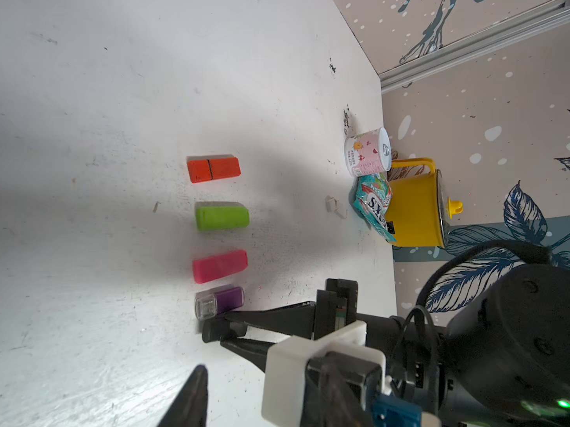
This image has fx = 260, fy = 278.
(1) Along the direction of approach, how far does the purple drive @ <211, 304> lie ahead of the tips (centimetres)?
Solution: 10.1 cm
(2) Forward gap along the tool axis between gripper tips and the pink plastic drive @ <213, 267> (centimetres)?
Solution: 11.8 cm
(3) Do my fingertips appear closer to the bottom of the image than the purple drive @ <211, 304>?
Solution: Yes
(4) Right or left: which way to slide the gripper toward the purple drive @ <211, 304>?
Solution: Left
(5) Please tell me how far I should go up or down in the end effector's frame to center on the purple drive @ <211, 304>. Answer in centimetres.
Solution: Down 6.2 cm
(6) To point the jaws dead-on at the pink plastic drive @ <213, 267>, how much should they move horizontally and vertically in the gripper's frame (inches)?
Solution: Left 1.6 in; down 1.5 in
